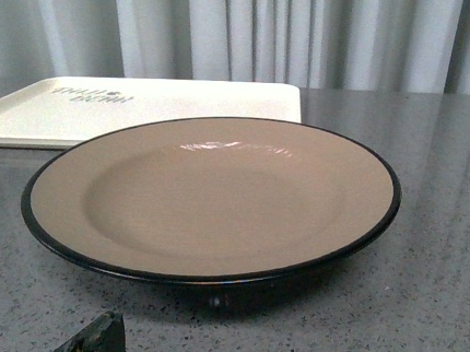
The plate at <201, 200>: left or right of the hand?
left
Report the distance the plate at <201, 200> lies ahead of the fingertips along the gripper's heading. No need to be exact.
20 cm
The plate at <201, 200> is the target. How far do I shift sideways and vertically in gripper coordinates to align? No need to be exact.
5 cm left and 7 cm down
